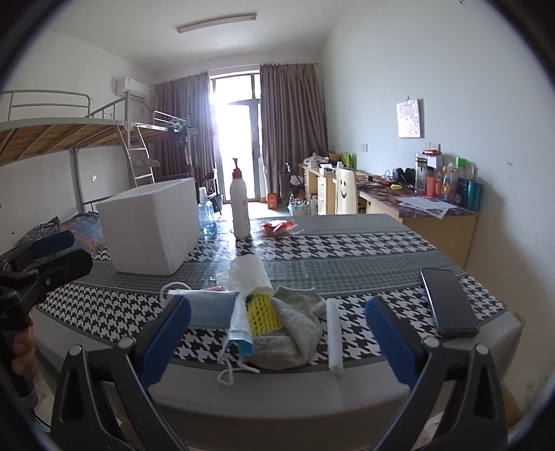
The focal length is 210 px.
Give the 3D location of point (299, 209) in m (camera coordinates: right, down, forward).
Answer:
(0.280, -0.346, 2.767)

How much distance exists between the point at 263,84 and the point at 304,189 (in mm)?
2178

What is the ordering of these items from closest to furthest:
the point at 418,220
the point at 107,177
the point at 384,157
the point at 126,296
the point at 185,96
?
the point at 126,296, the point at 418,220, the point at 384,157, the point at 107,177, the point at 185,96

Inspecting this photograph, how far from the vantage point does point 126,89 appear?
2.14 meters

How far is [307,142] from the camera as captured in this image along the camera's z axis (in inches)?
142.78

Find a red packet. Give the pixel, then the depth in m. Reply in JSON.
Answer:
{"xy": [277, 227], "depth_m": 0.528}

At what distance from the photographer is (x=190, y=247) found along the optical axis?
0.44 metres

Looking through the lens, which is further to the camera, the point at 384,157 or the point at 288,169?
the point at 288,169

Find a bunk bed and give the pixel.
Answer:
(69,139)

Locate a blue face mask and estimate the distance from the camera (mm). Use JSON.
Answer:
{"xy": [211, 307], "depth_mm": 224}

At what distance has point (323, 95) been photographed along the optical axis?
328.7 cm

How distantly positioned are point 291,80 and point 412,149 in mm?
3053

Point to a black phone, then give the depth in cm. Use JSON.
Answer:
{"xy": [449, 302], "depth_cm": 22.8}

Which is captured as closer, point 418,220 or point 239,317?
point 239,317

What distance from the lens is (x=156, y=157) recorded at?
353.6 centimetres

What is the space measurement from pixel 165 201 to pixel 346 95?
2.93m

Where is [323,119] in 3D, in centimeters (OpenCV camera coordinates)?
(84.1, -217.1, 345.9)

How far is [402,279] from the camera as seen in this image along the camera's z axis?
0.32 metres

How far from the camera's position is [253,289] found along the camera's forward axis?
0.968 feet

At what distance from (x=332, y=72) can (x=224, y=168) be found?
105.20 inches

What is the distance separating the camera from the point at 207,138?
11.401 ft

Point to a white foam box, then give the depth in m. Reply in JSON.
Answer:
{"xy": [152, 229], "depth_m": 0.330}

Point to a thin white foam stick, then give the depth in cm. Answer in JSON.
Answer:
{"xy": [334, 337], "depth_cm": 21.2}
